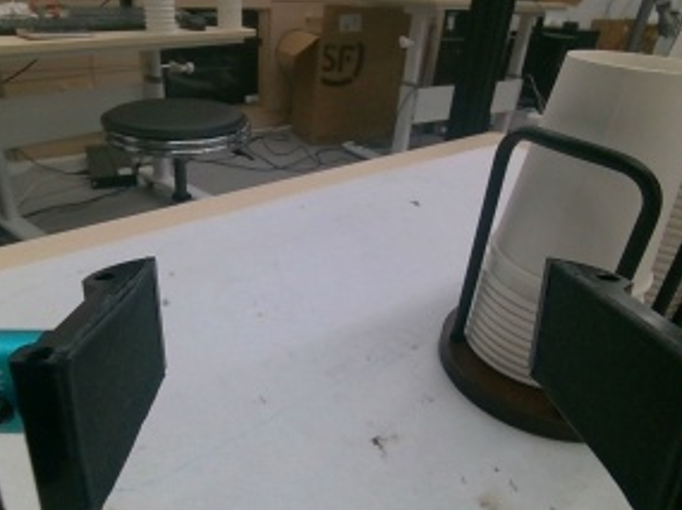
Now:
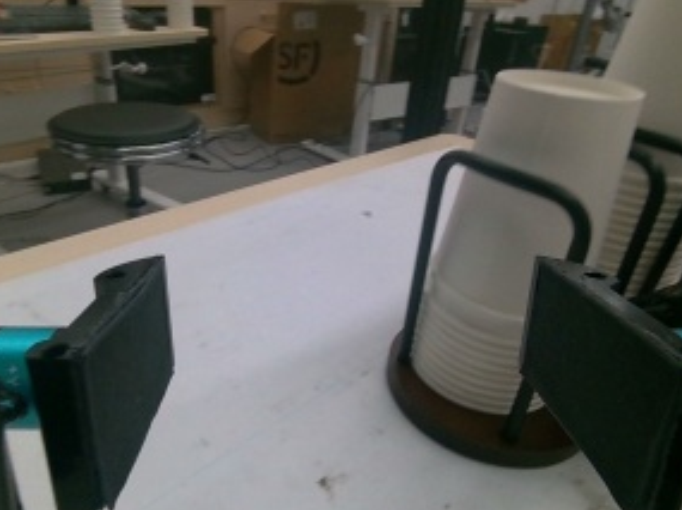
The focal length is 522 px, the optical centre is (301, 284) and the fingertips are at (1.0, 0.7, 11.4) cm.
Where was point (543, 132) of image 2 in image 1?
[614, 107]
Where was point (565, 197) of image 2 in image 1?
[638, 169]
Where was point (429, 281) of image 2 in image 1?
[488, 259]
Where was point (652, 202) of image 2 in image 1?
out of view
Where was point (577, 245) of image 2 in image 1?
[644, 222]
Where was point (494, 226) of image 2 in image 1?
[560, 200]
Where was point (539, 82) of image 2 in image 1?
[610, 60]
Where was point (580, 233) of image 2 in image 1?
[648, 209]
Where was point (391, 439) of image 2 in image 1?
[442, 407]
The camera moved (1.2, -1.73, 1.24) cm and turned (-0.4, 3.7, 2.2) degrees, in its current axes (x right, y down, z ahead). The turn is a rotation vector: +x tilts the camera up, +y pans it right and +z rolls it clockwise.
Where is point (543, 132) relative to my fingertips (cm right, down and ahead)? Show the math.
Same point in image 1: (614, 107)
Lens distortion: small
Corrected for the turn = (614, 107) rotated by (0.4, -3.7, -2.2) degrees = (564, 98)
Disparity in y = 98 − 132 = -34 px
Pixels from centre = 98 − 284 = -186 px
Depth = (focal length × move down − pixels from centre × move ahead) ÷ disparity = (522 × (-1.73) − (-186) × 1.24) ÷ (-34) = (-903.06 − (-230.64)) ÷ (-34) = -672.42 ÷ (-34) = 19.8 cm
Right of the camera = (x − centre x) × depth ÷ focal length = (543 − 301) × 19.8 ÷ 522 = 9.2 cm
Down from the camera = (y − centre y) × depth ÷ focal length = (132 − 284) × 19.8 ÷ 522 = -5.8 cm
Offset = (right, down, depth) − fingertips = (9.2, -5.8, 19.8) − (1.0, 0.7, 11.4) = (8.2, -6.5, 8.4) cm
Between the fingers? no
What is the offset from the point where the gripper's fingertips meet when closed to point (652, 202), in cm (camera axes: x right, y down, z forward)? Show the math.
Same point in image 1: out of view, so can't triangulate
Estimated depth ≈ 21.7 cm
Right of the camera = (x − centre x) × depth ÷ focal length = (652 − 301) × 21.7 ÷ 522 = 14.6 cm
Down from the camera = (y − centre y) × depth ÷ focal length = (202 − 284) × 21.7 ÷ 522 = -3.4 cm
Offset = (right, down, depth) − fingertips = (14.6, -3.4, 21.7) − (1.0, 0.7, 11.4) = (13.6, -4.1, 10.3) cm
Between the fingers? no
